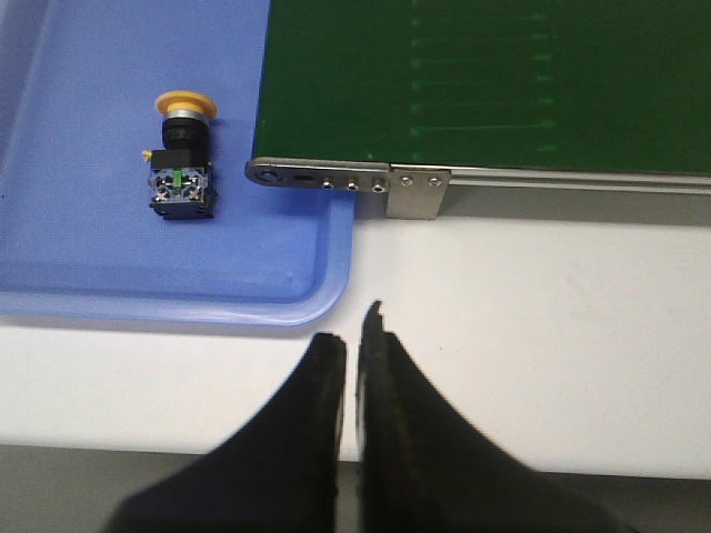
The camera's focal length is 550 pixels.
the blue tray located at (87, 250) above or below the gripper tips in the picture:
above
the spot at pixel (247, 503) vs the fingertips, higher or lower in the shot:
lower
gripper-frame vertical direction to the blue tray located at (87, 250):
down
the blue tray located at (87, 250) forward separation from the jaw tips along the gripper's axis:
228 mm
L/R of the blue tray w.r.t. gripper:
left
